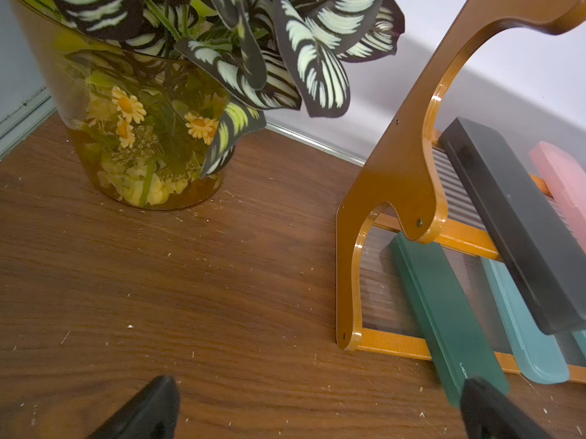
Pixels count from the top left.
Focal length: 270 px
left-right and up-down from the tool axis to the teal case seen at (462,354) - 0.145m right / 0.161m down
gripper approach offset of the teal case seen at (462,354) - 0.143m
